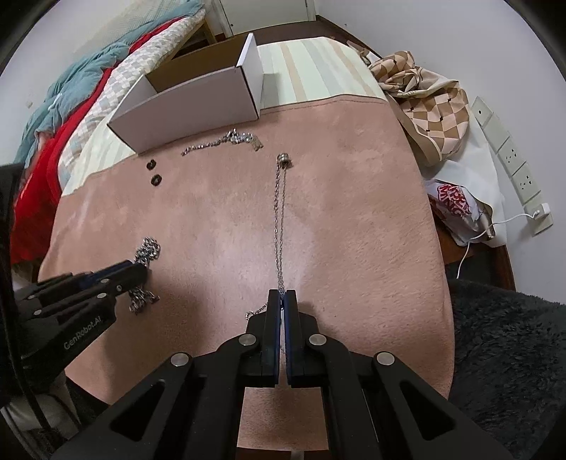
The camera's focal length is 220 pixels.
Tell me which of the white box near (198,103) and pixel (370,335) sits nearer to the lens. pixel (370,335)
What's the length of the vector from pixel (122,208) to the white box near (198,103)? In cm, please. 14.6
Given pixel (169,229) and pixel (329,281), return the one farther from the camera. pixel (169,229)
Depth estimate for pixel (190,131), please. In cm, please. 21.3
From the camera, how far is pixel (122,208)? In cm, please. 20.4
